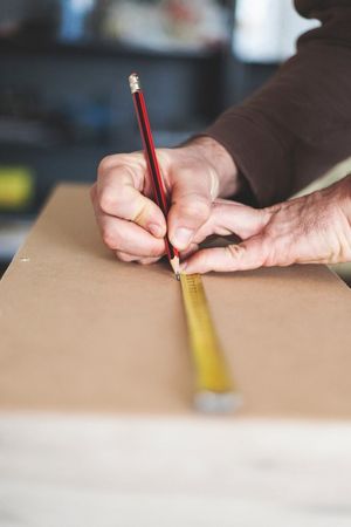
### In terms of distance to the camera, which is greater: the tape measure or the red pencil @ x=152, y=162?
The red pencil

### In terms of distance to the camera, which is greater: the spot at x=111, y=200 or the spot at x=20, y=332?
The spot at x=111, y=200

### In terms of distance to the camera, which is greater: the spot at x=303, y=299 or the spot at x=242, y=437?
The spot at x=303, y=299

